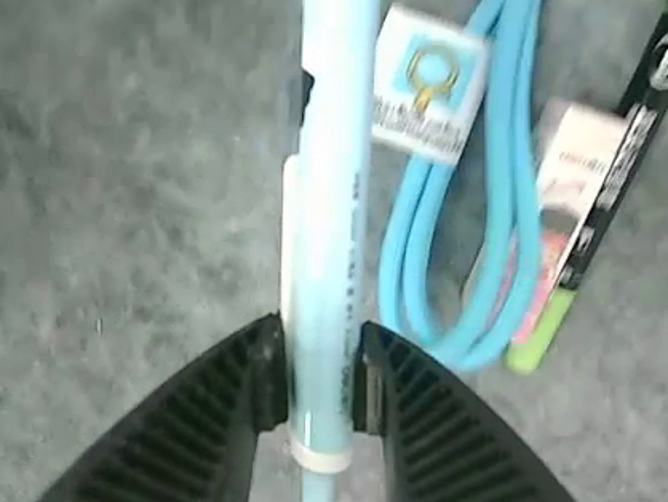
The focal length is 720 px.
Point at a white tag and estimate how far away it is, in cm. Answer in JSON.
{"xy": [430, 64], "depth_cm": 17.1}
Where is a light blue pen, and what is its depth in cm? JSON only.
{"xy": [328, 131], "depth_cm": 10.9}
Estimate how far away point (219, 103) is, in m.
0.17
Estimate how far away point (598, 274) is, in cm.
19.0
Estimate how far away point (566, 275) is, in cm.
18.0
